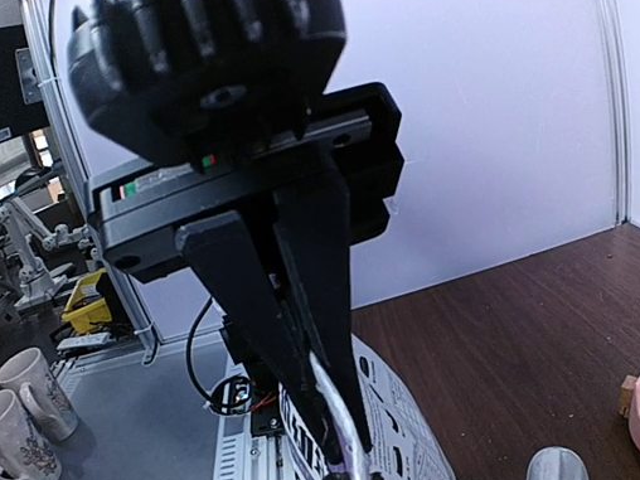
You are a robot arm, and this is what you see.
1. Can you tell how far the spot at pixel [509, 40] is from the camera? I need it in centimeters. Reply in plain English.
Seen from the camera, the spot at pixel [509, 40] lies at a depth of 64 cm.
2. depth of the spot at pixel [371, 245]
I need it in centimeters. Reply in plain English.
The spot at pixel [371, 245] is at a depth of 74 cm.
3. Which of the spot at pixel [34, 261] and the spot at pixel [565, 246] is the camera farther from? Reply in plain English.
Looking at the spot at pixel [34, 261] and the spot at pixel [565, 246], the one further back is the spot at pixel [34, 261].
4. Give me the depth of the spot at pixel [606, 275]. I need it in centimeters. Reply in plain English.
The spot at pixel [606, 275] has a depth from the camera of 60 cm.
